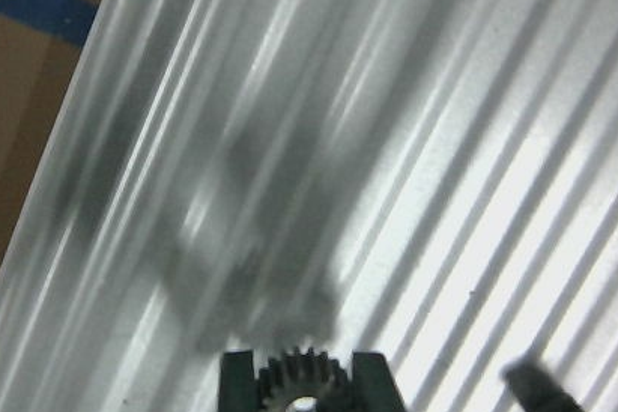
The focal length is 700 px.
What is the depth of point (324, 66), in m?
0.151
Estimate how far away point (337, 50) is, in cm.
15.1
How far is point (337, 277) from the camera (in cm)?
16.3
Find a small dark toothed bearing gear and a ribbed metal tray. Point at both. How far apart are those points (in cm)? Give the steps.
Small dark toothed bearing gear: at (302, 385), depth ≈ 13.8 cm
Ribbed metal tray: at (396, 106), depth ≈ 15.4 cm
Difference across the image ≈ 6.0 cm
Depth difference = 15.4 − 13.8 = 1.6 cm
Distance = √(difference across the image² + depth difference²) = √(6.0² + 1.6²) = 6.2 cm
